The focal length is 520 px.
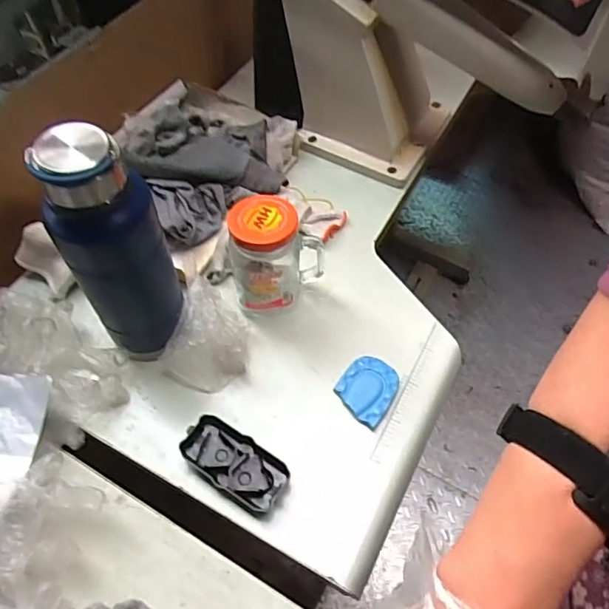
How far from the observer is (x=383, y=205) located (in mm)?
755

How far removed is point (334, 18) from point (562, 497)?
635 millimetres

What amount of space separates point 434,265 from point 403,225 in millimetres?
192

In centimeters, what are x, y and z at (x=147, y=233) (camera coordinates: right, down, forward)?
(-14.6, -6.5, 48.6)

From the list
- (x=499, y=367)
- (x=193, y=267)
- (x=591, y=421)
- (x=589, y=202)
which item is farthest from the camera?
(x=589, y=202)

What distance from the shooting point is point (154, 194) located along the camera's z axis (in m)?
0.676

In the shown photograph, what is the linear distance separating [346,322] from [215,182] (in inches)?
10.30

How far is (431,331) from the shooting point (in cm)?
63.4

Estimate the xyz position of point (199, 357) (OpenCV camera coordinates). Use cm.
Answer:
(-11.8, 6.0, 59.3)

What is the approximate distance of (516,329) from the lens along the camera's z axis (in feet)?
5.205

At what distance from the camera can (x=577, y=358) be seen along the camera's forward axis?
0.284 m

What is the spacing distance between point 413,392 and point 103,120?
0.567 meters

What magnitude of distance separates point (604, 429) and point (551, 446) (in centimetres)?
2.6

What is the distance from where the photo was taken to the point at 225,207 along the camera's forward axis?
2.362 feet

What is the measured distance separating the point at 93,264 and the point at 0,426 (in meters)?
0.206

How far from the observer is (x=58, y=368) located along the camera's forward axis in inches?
22.73

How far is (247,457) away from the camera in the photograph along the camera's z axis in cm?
52.8

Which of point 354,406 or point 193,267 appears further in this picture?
point 193,267

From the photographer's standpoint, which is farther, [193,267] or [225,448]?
[193,267]

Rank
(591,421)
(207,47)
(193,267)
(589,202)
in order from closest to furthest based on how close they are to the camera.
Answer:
(591,421) < (193,267) < (207,47) < (589,202)

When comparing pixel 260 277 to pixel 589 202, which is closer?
pixel 260 277

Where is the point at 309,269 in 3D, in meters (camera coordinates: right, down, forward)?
(0.006, -0.043, 0.646)

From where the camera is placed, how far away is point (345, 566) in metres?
0.492
